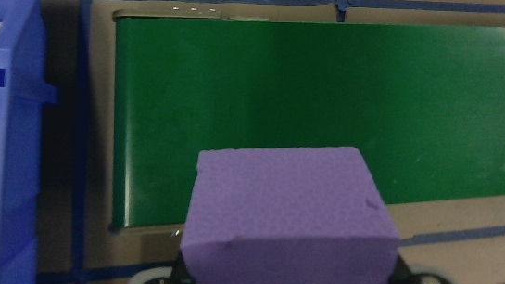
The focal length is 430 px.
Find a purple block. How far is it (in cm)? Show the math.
Pixel: (289, 231)
Endpoints: (185, 229), (395, 229)
Size in the image = 395 - 185 = 210 px
Physical size ~ 6.6 cm
Depth = focal length * physical size / size in the image = 430 * 6.6 / 210 = 13.5 cm
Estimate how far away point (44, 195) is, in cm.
35.4
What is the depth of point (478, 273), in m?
0.428
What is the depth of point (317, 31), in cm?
34.7
